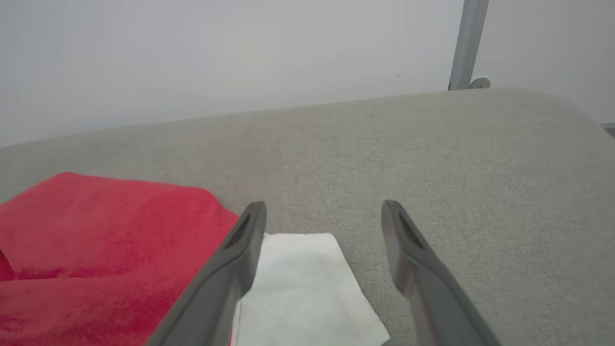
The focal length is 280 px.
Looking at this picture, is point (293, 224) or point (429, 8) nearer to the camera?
point (293, 224)

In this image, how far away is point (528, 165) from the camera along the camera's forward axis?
0.965 feet

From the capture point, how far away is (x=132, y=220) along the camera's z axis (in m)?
0.27

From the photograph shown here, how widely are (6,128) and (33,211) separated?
57.3cm

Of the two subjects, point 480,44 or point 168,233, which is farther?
point 480,44

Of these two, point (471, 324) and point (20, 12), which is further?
point (20, 12)

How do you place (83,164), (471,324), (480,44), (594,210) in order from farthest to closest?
(480,44)
(83,164)
(594,210)
(471,324)

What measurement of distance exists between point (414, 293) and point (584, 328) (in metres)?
0.21

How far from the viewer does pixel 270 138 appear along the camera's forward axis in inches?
14.90

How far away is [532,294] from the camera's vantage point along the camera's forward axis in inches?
8.22

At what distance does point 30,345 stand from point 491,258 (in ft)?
1.18

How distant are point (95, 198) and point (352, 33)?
0.46m

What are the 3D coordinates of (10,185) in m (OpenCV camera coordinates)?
(-0.440, 0.019, 0.419)

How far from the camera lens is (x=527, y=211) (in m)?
0.26

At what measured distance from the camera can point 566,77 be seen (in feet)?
2.00

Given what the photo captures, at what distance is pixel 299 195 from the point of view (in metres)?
0.30

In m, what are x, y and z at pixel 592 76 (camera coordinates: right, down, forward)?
(0.661, -0.223, 0.608)

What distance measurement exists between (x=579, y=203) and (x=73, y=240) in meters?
0.48

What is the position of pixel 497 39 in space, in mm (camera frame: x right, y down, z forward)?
(385, -271, 548)

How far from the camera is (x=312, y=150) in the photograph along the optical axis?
0.35 metres

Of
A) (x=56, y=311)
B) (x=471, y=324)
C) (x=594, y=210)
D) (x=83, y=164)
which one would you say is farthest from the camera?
(x=83, y=164)

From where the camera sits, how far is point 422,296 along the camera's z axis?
73 mm

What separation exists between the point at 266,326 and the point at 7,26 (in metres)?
0.69
